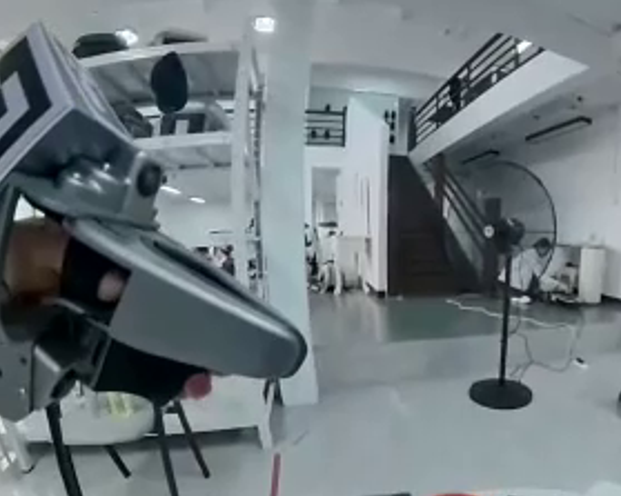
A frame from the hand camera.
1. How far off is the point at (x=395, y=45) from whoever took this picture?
606cm.
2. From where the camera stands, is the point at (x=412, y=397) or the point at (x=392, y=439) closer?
The point at (x=392, y=439).
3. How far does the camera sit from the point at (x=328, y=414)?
185cm.
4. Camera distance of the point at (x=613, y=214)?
302cm.
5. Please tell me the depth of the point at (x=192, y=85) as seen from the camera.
196cm.
